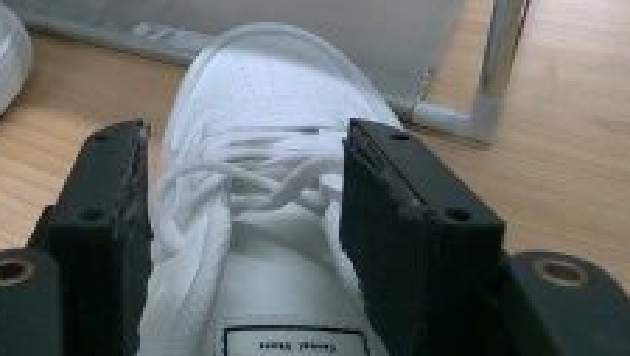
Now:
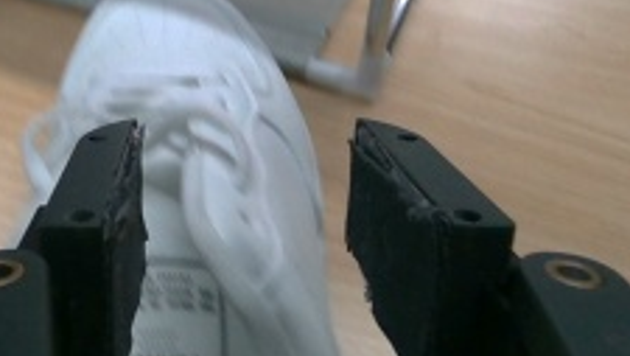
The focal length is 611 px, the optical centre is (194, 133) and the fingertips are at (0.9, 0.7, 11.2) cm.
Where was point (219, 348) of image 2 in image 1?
out of view
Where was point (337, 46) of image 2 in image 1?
[444, 86]
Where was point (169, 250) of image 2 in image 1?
[310, 317]
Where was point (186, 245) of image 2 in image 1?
[329, 311]
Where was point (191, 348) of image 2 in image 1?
out of view
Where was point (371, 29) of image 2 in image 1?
[487, 66]
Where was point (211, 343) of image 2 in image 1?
out of view
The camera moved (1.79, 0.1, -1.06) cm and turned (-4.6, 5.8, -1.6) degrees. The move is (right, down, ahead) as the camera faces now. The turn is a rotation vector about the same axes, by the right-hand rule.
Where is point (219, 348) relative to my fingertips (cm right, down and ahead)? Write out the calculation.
Same point in image 1: out of view, so can't triangulate
Depth ~ 14.7 cm
Right of the camera = (x - centre x) * depth / focal length = (219 - 194) * 14.7 / 611 = 0.6 cm
Down from the camera = (y - centre y) * depth / focal length = (348 - 133) * 14.7 / 611 = 5.2 cm
From the fingertips = (right, down, depth) - fingertips = (0.6, 5.2, 14.7) - (0.9, 0.7, 11.2) = (-0.3, 4.5, 3.5) cm
Would closing now pinch that exact spot? no
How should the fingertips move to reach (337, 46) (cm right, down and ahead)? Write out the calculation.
Same point in image 1: (444, 86)
Lens distortion: small
Corrected for the turn = (444, 86) rotated by (4.6, -5.8, 1.6) degrees = (378, 45)
Parallax in x = 378 - 337 = 41 px
Pixels from centre = 378 - 194 = 184 px
Depth = (focal length * move right - pixels from centre * move ahead) / parallax = (611 * 1.79 - 184 * (-1.06)) / 41 = (1093.69 - (-195.04)) / 41 = 1288.73 / 41 = 31.4 cm
Right of the camera = (x - centre x) * depth / focal length = (337 - 194) * 31.4 / 611 = 7.3 cm
Down from the camera = (y - centre y) * depth / focal length = (46 - 133) * 31.4 / 611 = -4.5 cm
From the fingertips = (right, down, depth) - fingertips = (7.3, -4.5, 31.4) - (0.9, 0.7, 11.2) = (6.4, -5.2, 20.2) cm
Would closing now pinch that exact spot? no
